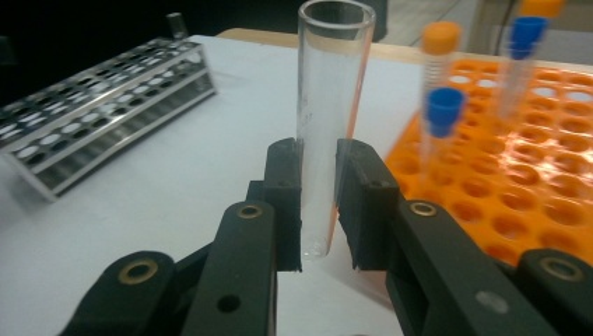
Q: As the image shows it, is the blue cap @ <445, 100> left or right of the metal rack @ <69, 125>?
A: right
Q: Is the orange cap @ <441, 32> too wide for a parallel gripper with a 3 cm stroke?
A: nope
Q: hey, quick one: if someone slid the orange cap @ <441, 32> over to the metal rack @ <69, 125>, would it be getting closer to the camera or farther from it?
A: farther
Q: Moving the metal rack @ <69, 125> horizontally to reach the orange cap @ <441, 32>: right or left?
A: right
